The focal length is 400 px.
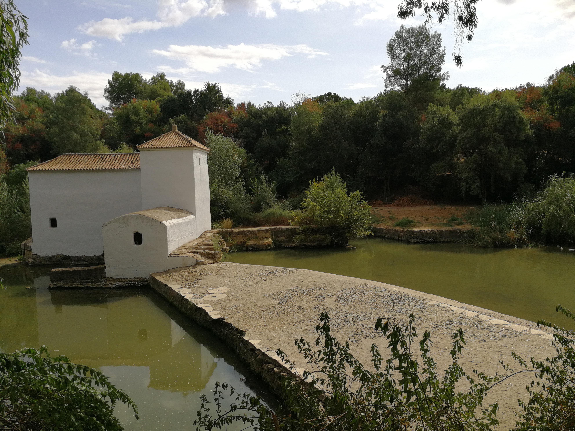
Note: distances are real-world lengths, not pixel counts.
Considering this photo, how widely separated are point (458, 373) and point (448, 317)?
4.05m

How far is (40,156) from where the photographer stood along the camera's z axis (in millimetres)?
34062

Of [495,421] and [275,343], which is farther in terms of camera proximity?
[275,343]

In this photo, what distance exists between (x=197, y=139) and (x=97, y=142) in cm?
799

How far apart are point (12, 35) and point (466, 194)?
25233 millimetres

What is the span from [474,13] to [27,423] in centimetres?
677

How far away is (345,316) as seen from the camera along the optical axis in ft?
23.9

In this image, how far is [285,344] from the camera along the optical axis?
614 cm

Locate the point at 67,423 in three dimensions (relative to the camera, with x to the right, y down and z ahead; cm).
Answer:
(-134, 127, 243)

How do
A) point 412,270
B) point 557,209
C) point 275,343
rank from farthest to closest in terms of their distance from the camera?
point 557,209 → point 412,270 → point 275,343

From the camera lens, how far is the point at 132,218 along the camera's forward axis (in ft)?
38.2

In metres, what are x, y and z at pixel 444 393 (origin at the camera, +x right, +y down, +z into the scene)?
(1.17, 1.33, 2.98)

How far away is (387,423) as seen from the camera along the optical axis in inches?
106

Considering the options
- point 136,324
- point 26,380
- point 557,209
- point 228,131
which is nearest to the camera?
point 26,380

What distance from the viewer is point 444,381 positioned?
3.45 meters

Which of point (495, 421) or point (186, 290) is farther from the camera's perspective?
point (186, 290)

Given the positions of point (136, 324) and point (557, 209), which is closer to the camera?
point (136, 324)

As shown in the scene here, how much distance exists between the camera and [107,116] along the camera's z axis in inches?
1962

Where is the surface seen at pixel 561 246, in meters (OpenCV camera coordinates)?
(10.69, 1.21, 15.57)

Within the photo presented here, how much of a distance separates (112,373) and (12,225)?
14.6 meters

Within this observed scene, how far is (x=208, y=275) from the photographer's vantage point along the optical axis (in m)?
10.8

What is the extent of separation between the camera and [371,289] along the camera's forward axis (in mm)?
8906

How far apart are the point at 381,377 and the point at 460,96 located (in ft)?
97.2
